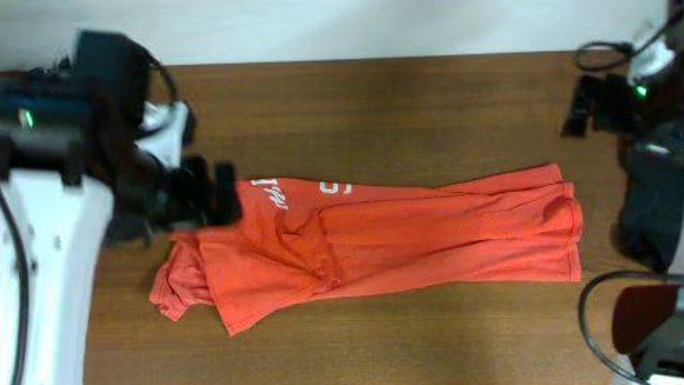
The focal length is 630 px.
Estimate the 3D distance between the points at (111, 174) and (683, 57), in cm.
48.3
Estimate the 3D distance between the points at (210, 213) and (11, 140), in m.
0.207
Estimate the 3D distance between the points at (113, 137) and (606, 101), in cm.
50.8
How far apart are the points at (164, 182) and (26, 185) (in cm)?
15.5
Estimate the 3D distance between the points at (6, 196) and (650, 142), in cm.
61.5
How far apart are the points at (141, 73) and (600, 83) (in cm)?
48.3
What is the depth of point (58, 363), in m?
0.410
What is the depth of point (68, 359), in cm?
42.2
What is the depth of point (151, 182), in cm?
53.4
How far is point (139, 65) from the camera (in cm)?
51.5
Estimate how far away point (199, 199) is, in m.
0.579
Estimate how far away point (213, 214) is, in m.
0.595
